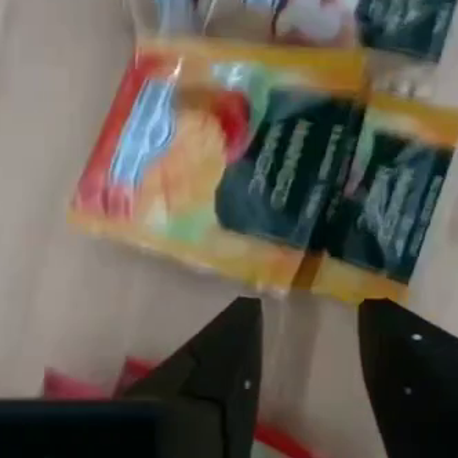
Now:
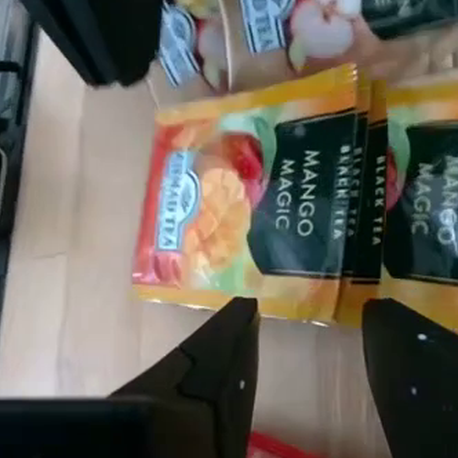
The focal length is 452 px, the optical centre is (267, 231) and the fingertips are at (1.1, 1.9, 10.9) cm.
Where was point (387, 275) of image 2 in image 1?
[327, 253]
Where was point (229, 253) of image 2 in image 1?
[192, 202]
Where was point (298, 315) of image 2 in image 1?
[253, 276]
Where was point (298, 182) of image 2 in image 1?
[283, 150]
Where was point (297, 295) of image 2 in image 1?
[255, 258]
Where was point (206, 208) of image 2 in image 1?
[176, 150]
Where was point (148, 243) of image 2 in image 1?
[100, 169]
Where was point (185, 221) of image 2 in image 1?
[149, 157]
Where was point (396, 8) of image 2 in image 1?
[384, 23]
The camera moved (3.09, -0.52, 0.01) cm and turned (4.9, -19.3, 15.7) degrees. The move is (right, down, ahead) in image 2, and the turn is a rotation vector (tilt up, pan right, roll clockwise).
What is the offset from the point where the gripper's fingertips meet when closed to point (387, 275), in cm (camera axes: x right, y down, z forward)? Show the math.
Match in image 1: (327, 253)
Lens distortion: small
With the camera's turn undone = (327, 253) rotated by (-4.9, 19.3, -15.7) degrees = (505, 255)
Shift in x = 505 - 387 = 118 px
Pixels from centre = 505 - 267 = 238 px
Depth = (focal length × move right - pixels from centre × move ahead) / shift = (452 × 3.09 - 238 × 0.01) / 118 = (1396.68 - 2.38) / 118 = 1394.3 / 118 = 11.8 cm
Right of the camera = (x - centre x) × depth / focal length = (387 - 267) × 11.8 / 452 = 3.1 cm
Down from the camera = (y - centre y) × depth / focal length = (275 - 231) × 11.8 / 452 = 1.1 cm
Offset = (right, down, depth) - fingertips = (3.1, 1.1, 11.8) - (1.1, 1.9, 10.9) = (2.0, -0.8, 0.9) cm
Is that point where the fingertips would close? maybe
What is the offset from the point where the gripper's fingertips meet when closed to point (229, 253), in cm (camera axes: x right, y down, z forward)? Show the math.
Match in image 1: (192, 202)
Lens distortion: small
With the camera's turn undone = (192, 202) rotated by (-4.9, 19.3, -15.7) degrees = (344, 241)
Shift in x = 344 - 229 = 115 px
Pixels from centre = 344 - 267 = 77 px
Depth = (focal length × move right - pixels from centre × move ahead) / shift = (452 × 3.09 - 77 × 0.01) / 115 = (1396.68 - 0.77) / 115 = 1395.91 / 115 = 12.1 cm
Right of the camera = (x - centre x) × depth / focal length = (229 - 267) × 12.1 / 452 = -1.0 cm
Down from the camera = (y - centre y) × depth / focal length = (253 - 231) × 12.1 / 452 = 0.6 cm
Offset = (right, down, depth) - fingertips = (-1.0, 0.6, 12.1) - (1.1, 1.9, 10.9) = (-2.1, -1.3, 1.2) cm
Is that point where the fingertips would close? no
